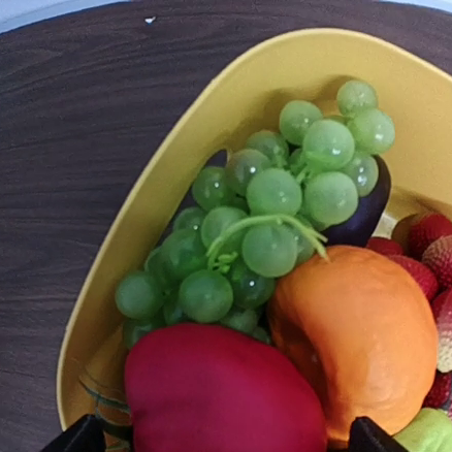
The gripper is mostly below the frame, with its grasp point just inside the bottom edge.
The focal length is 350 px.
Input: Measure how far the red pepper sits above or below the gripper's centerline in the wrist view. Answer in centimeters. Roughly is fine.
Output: 2 centimetres up
